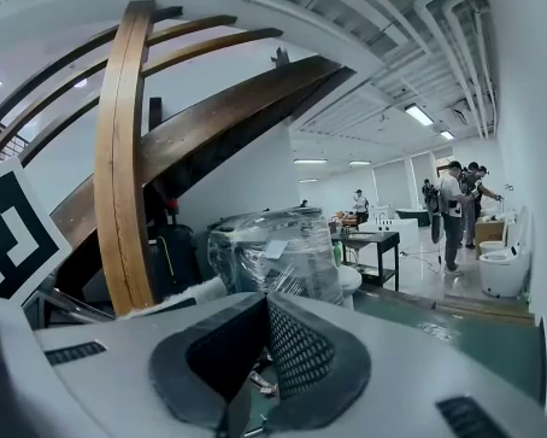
The surface at column 400, row 247 is how far from the camera? I need it in m.
about 3.73 m
The surface at column 404, row 81 is how far from the camera? I need it in m.
about 1.53 m
The surface at column 139, row 291 is how far from the camera? I need it in m.
about 0.52 m
The surface at column 203, row 266 is how far from the camera? I need it in m.
about 1.94 m
The surface at column 166, row 101 is how far from the camera? I need it in m.
about 1.79 m
The surface at column 387, row 187 is how far from the camera? I need it in m.
about 5.28 m
